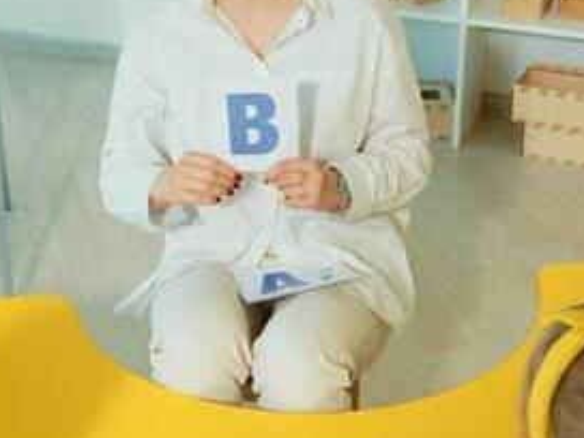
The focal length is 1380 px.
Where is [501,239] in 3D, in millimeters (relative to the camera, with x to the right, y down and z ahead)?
(559, 55, 3713)

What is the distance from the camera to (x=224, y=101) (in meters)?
2.06

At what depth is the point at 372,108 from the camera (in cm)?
233

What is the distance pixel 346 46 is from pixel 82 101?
8.10 feet

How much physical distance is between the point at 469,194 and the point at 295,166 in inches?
76.9

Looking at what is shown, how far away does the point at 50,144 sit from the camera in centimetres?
428

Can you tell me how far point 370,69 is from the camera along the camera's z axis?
7.51 ft

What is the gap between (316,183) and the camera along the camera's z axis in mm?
2103

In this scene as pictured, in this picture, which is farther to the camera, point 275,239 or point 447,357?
point 447,357

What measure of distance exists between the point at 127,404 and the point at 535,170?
2.54 meters

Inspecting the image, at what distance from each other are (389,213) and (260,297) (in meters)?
0.29

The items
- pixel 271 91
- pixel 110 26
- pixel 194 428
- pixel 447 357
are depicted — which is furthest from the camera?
pixel 110 26

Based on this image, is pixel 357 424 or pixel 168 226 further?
pixel 168 226

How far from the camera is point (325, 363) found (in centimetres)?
204

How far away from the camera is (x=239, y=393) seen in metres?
2.12

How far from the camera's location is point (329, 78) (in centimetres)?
226

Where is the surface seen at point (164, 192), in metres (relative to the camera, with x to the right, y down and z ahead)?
(-0.20, -0.04, 2.18)

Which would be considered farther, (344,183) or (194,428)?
(344,183)

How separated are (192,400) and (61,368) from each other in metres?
0.20

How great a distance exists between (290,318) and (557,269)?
0.41 meters

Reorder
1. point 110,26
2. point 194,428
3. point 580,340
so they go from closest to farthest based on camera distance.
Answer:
point 580,340, point 194,428, point 110,26

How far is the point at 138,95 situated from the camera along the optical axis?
7.57 ft

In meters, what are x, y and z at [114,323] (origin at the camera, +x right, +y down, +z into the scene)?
(-0.42, 0.25, 3.29)
